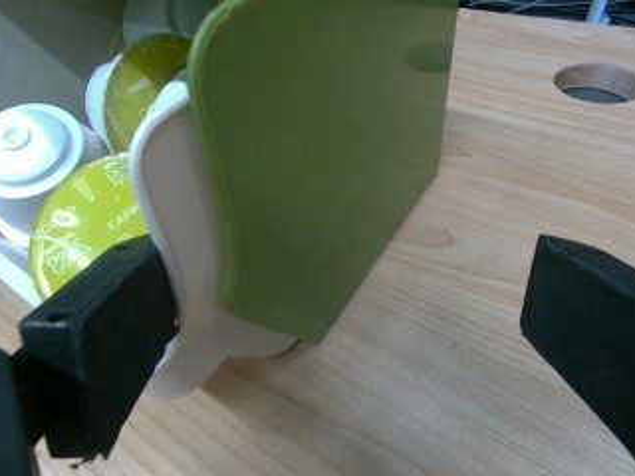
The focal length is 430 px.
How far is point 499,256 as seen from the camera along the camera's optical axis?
0.192 meters

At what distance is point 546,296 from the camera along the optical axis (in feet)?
0.283

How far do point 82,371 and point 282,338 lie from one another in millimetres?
103

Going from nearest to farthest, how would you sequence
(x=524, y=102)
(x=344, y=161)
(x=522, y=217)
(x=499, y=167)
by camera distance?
1. (x=344, y=161)
2. (x=522, y=217)
3. (x=499, y=167)
4. (x=524, y=102)

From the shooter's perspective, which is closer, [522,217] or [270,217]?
[270,217]

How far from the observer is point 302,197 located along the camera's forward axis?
11.9 centimetres

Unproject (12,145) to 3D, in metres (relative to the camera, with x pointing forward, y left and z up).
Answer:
(0.156, 0.114, 0.034)

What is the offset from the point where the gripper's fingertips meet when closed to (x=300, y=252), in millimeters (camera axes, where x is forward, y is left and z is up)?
(18, 11, 2)

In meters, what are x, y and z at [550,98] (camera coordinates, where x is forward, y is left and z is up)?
(0.266, -0.142, 0.085)

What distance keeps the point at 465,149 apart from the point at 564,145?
0.052 metres

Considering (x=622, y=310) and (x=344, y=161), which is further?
(x=344, y=161)

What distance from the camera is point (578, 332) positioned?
0.078 m

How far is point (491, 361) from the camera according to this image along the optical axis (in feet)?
0.525

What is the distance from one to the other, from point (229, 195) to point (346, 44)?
0.180 ft

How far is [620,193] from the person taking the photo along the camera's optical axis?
0.684 ft

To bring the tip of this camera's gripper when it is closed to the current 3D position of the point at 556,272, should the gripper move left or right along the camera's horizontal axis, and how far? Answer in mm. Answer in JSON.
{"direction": "right", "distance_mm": 40}

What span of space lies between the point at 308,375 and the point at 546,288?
0.331 ft

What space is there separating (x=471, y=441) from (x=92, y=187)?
14.4cm

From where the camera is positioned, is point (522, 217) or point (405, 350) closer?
point (405, 350)

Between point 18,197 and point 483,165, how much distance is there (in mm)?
214

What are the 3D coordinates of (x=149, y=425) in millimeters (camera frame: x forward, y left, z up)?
(157, 62, -69)

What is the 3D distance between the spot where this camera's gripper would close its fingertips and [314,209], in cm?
2.2

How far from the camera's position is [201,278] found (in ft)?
0.302

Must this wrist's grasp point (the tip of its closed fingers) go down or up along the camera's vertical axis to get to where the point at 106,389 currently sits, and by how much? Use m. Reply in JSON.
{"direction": "down", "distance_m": 0.017}

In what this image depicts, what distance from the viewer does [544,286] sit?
87 mm

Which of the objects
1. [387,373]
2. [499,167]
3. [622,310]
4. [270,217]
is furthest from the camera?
[499,167]

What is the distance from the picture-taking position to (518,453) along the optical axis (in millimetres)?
139
